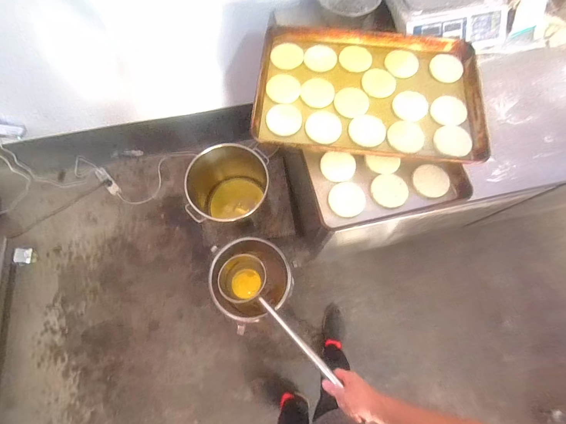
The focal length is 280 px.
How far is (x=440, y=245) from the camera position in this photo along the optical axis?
4.654ft

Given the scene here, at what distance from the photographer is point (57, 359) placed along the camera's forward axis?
4.375 ft

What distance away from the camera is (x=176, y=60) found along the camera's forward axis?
1.374m

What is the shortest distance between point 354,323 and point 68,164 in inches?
69.22

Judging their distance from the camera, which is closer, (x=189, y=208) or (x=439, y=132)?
(x=439, y=132)

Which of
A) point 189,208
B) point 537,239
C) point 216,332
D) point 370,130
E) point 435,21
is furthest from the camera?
point 537,239

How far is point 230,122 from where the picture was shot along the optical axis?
154.1 centimetres

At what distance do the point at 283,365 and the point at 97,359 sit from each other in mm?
893

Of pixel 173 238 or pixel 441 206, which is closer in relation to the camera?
pixel 441 206

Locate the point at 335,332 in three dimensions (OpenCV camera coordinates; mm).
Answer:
(253, 577, 1332)

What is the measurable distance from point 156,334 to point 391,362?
3.755 feet

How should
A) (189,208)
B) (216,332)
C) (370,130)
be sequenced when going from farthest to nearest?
(216,332) → (189,208) → (370,130)

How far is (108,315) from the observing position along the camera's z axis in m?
1.377

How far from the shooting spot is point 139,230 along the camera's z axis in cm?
152.3

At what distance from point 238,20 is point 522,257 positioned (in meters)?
1.783

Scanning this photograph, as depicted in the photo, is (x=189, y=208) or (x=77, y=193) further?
(x=77, y=193)

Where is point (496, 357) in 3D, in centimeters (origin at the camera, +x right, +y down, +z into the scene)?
(102.9, 70.3, 133.9)

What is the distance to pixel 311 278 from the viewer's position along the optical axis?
144.6cm

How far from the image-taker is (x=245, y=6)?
39.07 inches

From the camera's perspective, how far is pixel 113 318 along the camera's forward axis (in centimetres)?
138.2

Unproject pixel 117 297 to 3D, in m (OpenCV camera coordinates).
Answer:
(-0.847, 0.439, 1.417)

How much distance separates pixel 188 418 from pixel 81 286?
0.843 metres

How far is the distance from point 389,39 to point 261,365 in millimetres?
1396
